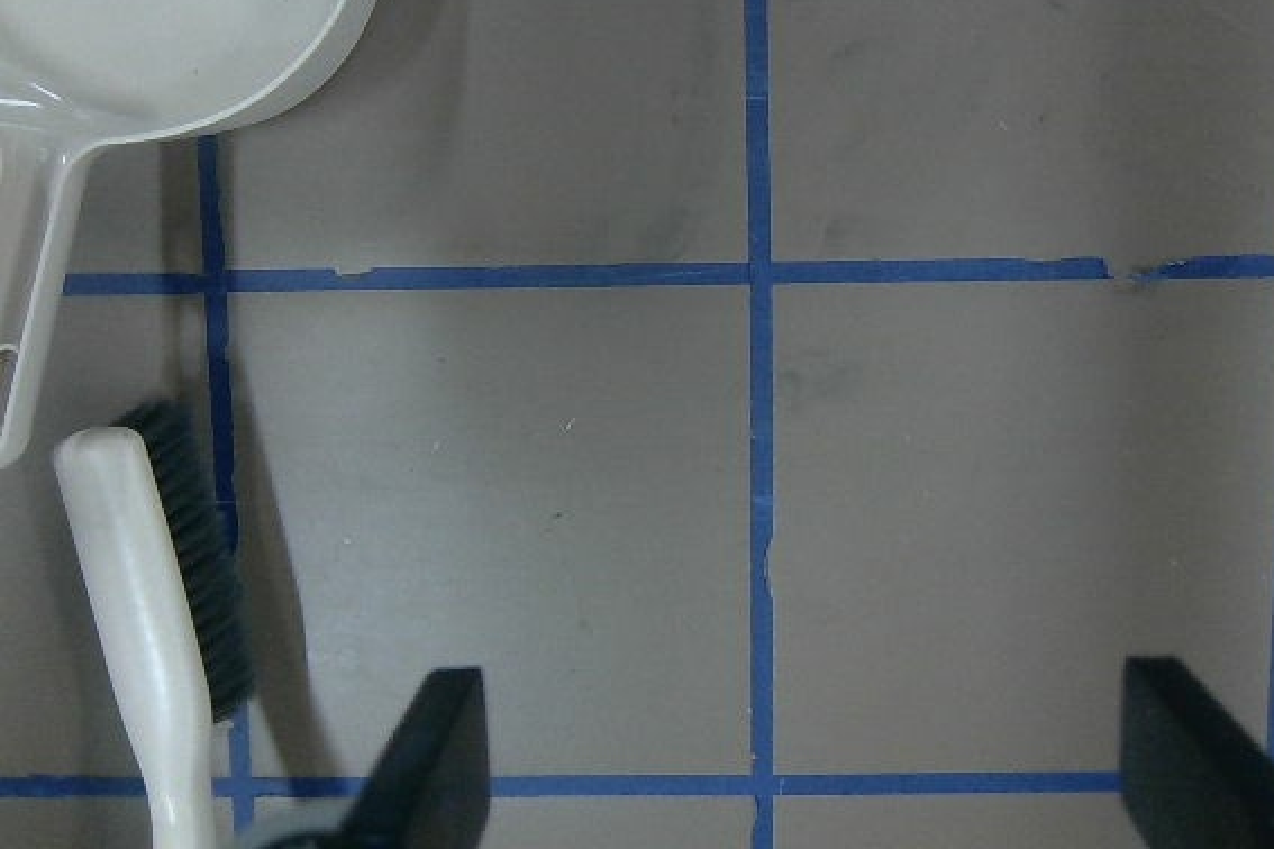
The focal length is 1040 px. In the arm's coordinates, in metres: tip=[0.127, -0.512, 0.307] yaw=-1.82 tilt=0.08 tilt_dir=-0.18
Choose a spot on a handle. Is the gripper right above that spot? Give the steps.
Handle: at (102, 466)
Where the gripper would land: (761, 426)
Gap right in the picture ≈ -0.263 m
Gap up in the picture ≈ -0.004 m
Picture right, in the arm's axes = (cos(yaw), sin(yaw)) = (cos(-1.82), sin(-1.82)) = (-0.247, -0.969)
Picture up, in the arm's axes = (-sin(yaw), cos(yaw)) = (0.969, -0.247)
Move = gap right · picture right + gap up · picture up = -0.263 · (-0.247, -0.969) + (-0.004) · (0.969, -0.247) = (0.061, 0.256) m
New position = tip + move = (0.127, -0.512) + (0.061, 0.256) = (0.188, -0.256) m
Distance to move = √(0.061² + 0.256²) = 0.263 m
Lined up (within 0.02 m)? 0.263 ≥ 0.02, so no
